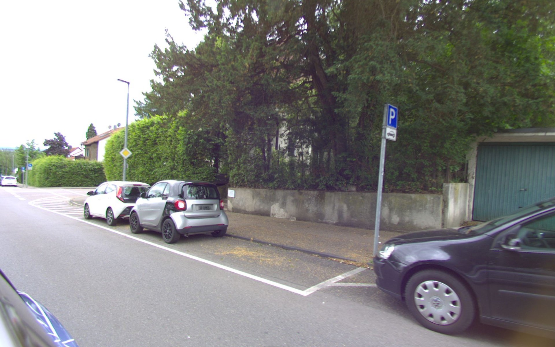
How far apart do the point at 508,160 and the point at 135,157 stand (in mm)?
17725

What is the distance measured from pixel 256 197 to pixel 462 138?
278 inches

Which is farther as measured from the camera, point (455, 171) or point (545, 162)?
point (545, 162)

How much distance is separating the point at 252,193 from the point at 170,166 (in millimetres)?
5711

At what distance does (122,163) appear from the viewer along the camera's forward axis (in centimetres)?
1871

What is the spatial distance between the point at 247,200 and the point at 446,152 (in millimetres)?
7244

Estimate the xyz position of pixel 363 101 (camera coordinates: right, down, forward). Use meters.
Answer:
(1.73, -1.33, 5.54)

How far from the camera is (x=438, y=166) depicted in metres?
7.28

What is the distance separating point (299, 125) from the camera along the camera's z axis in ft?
33.4

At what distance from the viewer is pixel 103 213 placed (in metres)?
9.78

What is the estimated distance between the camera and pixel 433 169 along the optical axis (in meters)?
7.24

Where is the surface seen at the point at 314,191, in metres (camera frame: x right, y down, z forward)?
(1.36, 0.62, 9.63)

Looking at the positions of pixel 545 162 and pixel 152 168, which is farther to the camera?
pixel 152 168

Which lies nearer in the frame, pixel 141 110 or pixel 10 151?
pixel 141 110

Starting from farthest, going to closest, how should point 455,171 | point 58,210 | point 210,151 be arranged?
point 58,210 → point 210,151 → point 455,171

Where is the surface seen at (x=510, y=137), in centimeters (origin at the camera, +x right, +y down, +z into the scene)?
(674, -96, 819)

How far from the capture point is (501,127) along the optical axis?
7977mm

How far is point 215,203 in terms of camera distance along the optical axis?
7523 millimetres

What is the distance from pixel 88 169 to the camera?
124ft

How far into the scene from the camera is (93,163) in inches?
1528

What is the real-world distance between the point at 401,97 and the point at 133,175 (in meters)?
16.9

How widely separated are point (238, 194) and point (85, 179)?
34578 millimetres

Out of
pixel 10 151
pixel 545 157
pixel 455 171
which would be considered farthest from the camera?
pixel 10 151
